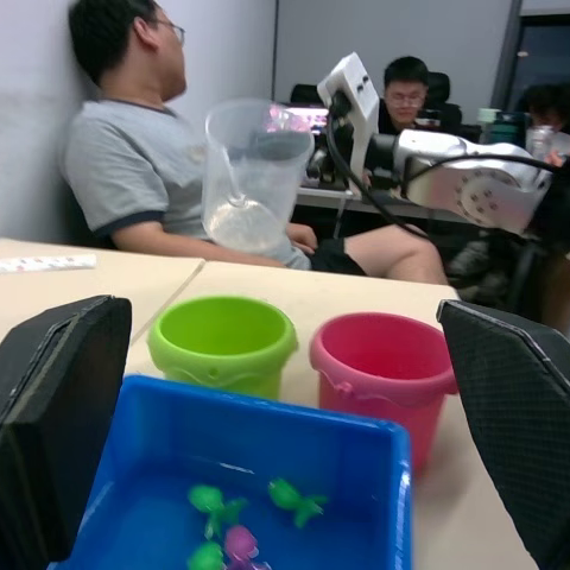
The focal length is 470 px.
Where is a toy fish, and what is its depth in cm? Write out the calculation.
Pixel: (283, 493)
Edge pixels: (269, 495), (318, 515)
Apparent span = √((318 - 269)² + (515 - 495)²) = 53 px
Physical span ≈ 3.4 cm
Distance from the camera = focal length · physical span / apparent span = 470 · 3.4 / 53 = 30.2 cm
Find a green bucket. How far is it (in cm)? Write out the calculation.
Pixel: (230, 361)
Edge pixels: (152, 328), (291, 354)
Apparent span = √((291 - 152)² + (354 - 328)²) = 141 px
Physical span ≈ 10.8 cm
Distance from the camera = focal length · physical span / apparent span = 470 · 10.8 / 141 = 36.0 cm
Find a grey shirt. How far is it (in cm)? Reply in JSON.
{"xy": [132, 166], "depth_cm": 90.5}
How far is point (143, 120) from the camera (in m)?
0.96
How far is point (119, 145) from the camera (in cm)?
90.2
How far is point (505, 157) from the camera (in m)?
0.36
